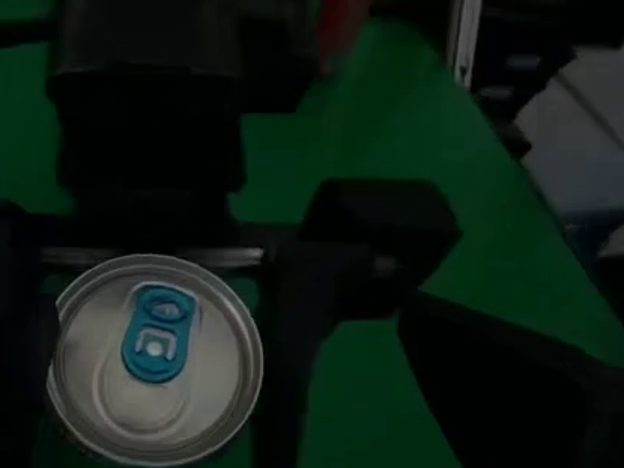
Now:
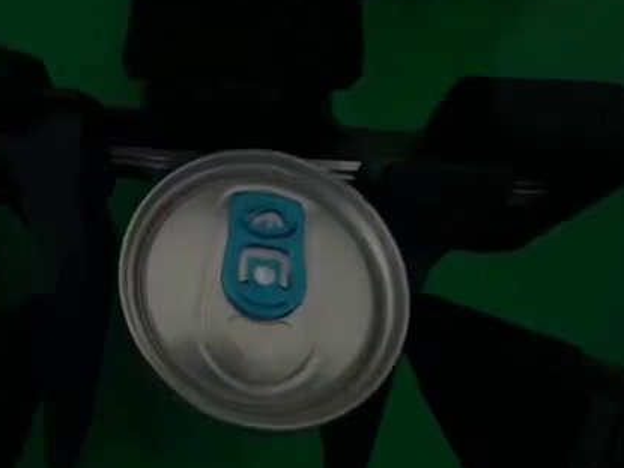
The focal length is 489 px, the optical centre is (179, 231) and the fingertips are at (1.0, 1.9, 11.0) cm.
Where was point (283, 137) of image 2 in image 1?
[189, 233]
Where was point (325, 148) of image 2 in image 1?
[230, 238]
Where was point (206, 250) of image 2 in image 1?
[112, 330]
